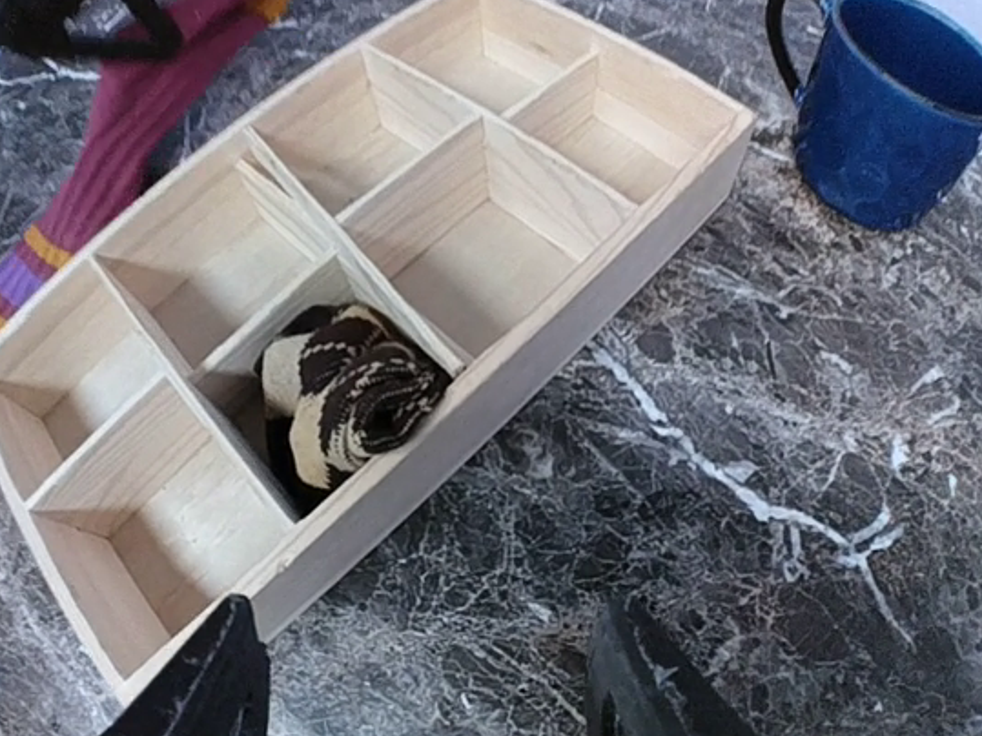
**Question:** If someone accidentally deleted half the image and the dark blue mug vanished, which half went, right or left?
Options: left | right
**Answer:** right

**Question:** Which way should the gripper move sideways to back away from the dark blue mug, right or left, from the camera's view?
Options: right | left
**Answer:** left

